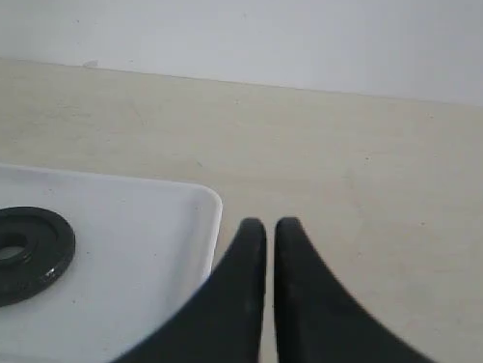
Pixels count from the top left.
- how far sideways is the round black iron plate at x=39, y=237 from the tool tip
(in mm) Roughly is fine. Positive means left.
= +176
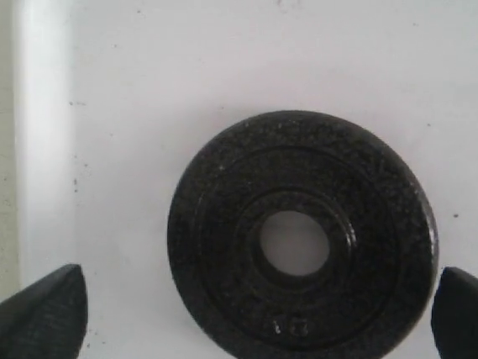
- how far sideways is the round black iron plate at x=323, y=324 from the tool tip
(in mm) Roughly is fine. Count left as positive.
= -19
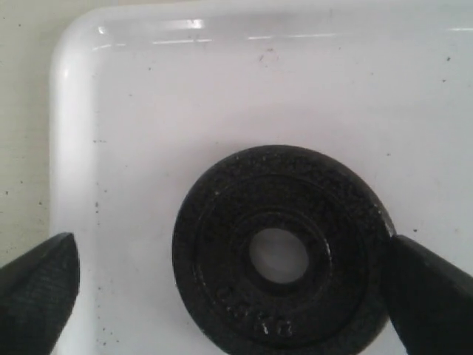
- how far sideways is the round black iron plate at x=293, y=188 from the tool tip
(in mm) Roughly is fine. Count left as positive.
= -23
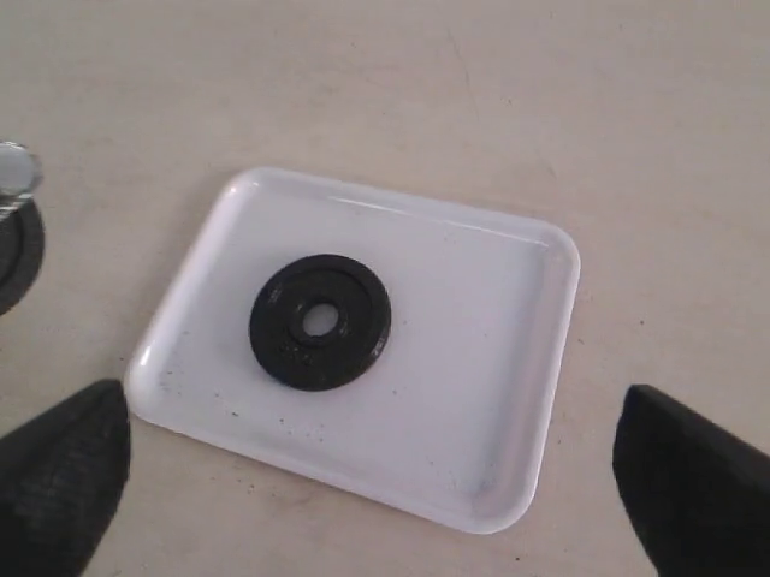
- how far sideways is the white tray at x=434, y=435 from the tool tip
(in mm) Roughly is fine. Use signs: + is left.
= -33
